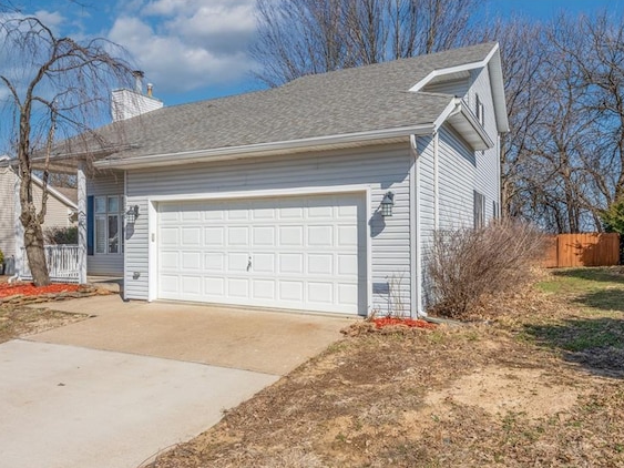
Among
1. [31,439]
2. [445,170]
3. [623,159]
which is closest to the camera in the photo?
[31,439]

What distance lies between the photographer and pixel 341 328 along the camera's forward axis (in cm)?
714

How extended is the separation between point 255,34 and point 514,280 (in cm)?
2151

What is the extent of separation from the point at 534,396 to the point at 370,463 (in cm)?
192

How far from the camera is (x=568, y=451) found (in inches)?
128

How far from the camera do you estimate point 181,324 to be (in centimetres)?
769

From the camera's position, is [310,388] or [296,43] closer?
[310,388]

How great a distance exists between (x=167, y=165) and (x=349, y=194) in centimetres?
396

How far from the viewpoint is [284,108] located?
414 inches

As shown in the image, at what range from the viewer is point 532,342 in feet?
20.8

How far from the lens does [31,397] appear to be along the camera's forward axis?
15.2 feet

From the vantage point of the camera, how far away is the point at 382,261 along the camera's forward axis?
7599mm

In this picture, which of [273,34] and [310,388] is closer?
[310,388]

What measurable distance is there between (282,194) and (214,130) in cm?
274

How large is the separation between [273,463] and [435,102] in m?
6.59

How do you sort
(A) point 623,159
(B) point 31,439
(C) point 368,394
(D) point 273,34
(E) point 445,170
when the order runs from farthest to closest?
(D) point 273,34
(A) point 623,159
(E) point 445,170
(C) point 368,394
(B) point 31,439

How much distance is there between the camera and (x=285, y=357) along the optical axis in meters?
5.81

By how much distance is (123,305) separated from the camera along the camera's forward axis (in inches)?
372

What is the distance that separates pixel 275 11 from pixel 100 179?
1585 cm

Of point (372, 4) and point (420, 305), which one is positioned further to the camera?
point (372, 4)

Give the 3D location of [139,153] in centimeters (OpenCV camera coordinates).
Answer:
(-352, -163, 957)

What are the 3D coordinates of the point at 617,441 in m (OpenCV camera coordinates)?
(2.17, 1.48, 3.37)

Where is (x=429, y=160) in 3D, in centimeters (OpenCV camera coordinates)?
(202, -127, 814)
